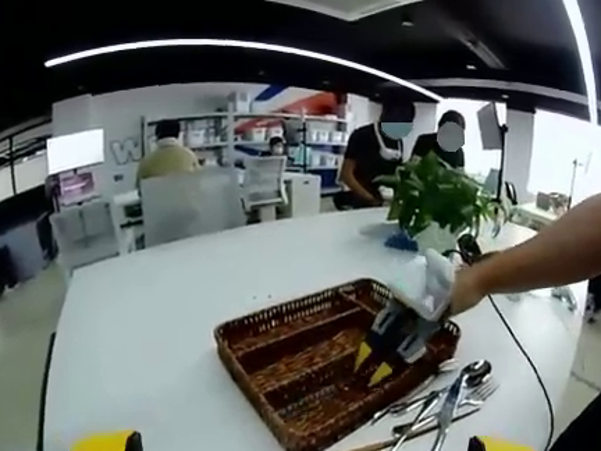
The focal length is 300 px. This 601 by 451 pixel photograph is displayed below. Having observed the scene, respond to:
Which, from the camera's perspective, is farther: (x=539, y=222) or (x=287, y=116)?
(x=287, y=116)

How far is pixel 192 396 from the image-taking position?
0.349 m

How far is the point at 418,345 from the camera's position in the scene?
0.347 meters

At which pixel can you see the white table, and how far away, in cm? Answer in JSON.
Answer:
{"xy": [167, 352], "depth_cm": 43.9}

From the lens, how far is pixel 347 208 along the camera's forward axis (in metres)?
1.949

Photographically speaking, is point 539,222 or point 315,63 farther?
point 315,63

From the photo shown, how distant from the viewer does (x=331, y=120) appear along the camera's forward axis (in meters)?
5.270

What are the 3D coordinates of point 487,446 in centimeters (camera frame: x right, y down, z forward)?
(6.3, 6.7, 6.0)

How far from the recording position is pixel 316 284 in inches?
27.28

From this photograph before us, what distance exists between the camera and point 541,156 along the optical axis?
3689mm

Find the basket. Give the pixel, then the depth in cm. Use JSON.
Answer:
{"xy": [265, 352], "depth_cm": 40.6}

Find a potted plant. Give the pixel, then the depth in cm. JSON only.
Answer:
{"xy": [438, 199], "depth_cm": 79.4}

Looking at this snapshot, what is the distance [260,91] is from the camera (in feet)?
15.188

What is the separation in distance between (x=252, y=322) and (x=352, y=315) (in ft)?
0.587

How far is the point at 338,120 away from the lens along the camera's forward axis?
5344 mm

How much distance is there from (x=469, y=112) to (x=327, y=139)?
276.8cm

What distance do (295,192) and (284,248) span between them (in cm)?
228.0

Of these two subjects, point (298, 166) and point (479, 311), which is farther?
point (298, 166)

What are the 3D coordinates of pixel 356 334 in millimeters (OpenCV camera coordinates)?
(101, 192, 488)

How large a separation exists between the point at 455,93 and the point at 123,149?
19.170 ft
